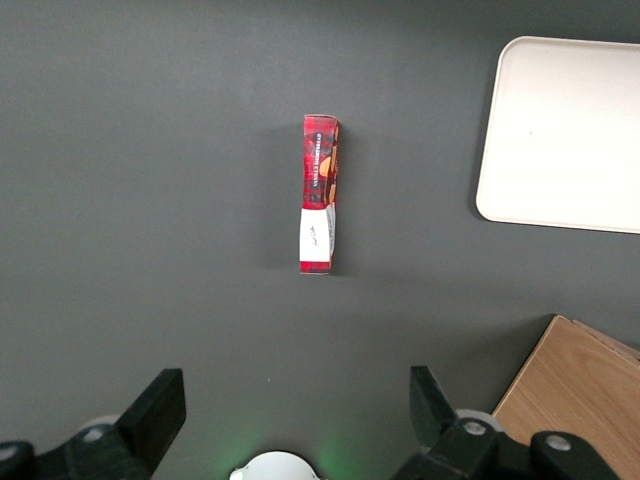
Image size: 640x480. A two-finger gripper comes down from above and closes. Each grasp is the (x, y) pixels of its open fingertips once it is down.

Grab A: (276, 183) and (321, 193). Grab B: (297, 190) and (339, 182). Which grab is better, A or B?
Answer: B

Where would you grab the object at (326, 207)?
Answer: [[297, 194], [338, 196]]

